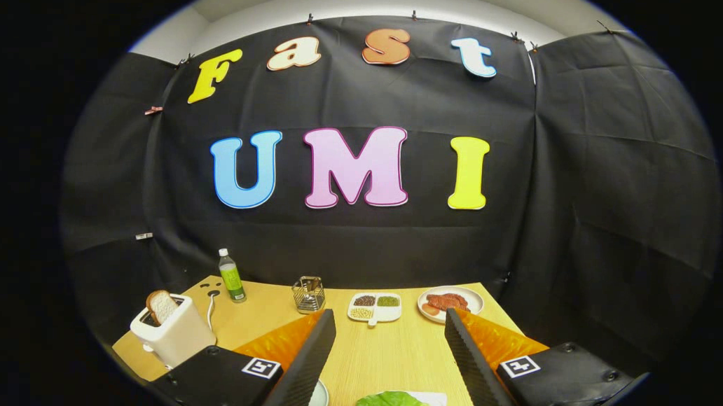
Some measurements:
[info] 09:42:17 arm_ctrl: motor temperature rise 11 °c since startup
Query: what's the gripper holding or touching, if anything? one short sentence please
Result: it isn't holding anything, the space between its fingers is empty.
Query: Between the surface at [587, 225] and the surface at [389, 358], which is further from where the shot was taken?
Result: surface at [587, 225]
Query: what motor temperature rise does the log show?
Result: 11 °c
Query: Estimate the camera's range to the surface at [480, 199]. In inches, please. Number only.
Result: 30.7
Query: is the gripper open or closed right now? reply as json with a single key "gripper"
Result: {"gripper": "open"}
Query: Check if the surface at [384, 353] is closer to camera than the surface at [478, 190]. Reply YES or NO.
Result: YES.
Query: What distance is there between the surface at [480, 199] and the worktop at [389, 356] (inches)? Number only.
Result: 27.0
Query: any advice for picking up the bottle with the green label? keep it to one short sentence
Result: grip it gently around the middle and keep it upright so it doesn't tip over.
